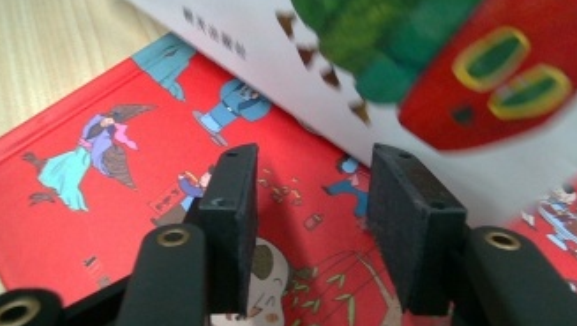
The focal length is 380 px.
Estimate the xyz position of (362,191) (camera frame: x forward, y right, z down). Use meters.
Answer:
(0.115, 0.022, 0.008)

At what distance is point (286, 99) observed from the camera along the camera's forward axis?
11.4 cm

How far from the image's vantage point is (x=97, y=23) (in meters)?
0.159

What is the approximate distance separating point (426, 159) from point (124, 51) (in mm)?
126

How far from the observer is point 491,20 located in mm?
62

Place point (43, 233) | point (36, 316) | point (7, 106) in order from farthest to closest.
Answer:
point (7, 106), point (43, 233), point (36, 316)

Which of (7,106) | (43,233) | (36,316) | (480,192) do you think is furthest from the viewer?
(7,106)

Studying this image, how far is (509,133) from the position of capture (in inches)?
2.93

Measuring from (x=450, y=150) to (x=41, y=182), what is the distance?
0.382 feet

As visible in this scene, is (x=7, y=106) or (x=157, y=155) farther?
(x=7, y=106)

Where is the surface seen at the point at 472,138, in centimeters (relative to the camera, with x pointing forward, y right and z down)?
(8.1, 3.8, -0.5)

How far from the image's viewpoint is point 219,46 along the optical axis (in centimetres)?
11.8

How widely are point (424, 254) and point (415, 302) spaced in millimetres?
11

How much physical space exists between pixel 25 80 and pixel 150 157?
0.238 ft

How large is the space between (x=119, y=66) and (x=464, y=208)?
0.410 feet

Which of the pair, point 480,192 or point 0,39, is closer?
point 480,192

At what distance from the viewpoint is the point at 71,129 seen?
125mm

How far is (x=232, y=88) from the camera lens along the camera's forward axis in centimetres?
13.2

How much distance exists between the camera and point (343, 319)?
100 millimetres

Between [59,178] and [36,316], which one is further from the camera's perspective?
[59,178]

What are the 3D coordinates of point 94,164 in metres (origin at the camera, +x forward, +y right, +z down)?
(0.119, -0.061, 0.001)

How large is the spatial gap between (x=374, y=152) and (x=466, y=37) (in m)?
0.030

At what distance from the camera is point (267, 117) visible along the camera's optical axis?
12.7cm
